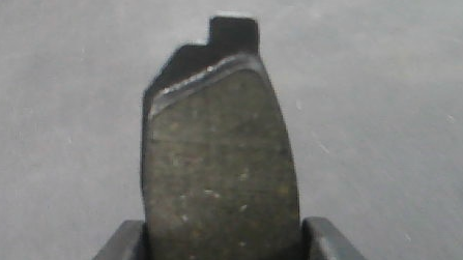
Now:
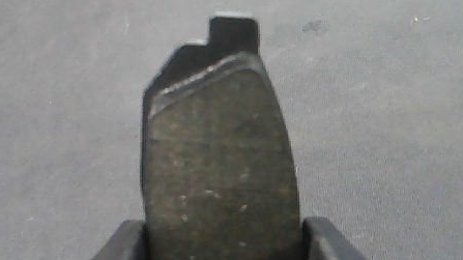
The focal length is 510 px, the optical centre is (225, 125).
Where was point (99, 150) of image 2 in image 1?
[128, 88]
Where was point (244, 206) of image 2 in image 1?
moved
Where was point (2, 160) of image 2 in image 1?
[43, 96]
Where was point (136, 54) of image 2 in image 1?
[160, 12]
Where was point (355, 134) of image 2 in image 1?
[352, 75]
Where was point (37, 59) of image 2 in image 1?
[72, 16]
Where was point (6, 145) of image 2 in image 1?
[46, 84]
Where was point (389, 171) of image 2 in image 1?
[380, 103]
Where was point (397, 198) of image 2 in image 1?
[384, 124]
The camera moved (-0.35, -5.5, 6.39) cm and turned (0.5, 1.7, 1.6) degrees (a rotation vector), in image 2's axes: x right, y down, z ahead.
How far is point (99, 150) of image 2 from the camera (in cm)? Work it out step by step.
Same point in image 1: (128, 88)
Lens distortion: small
With the camera's turn undone = (128, 88) rotated by (-0.5, -1.7, -1.6) degrees = (111, 95)
Shift in y = 95 - 150 = -55 px
Pixels from centre = 95 - 125 = -30 px
Depth = (focal length × move down - pixels from centre × move ahead) / shift = (510 × (-5.5) - (-30) × 6.39) / (-55) = (-2805 - (-191.7)) / (-55) = -2613.3 / (-55) = 47.5 cm
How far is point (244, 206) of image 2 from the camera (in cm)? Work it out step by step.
Same point in image 1: it moved, so can't triangulate
Depth ≈ 12.0 cm
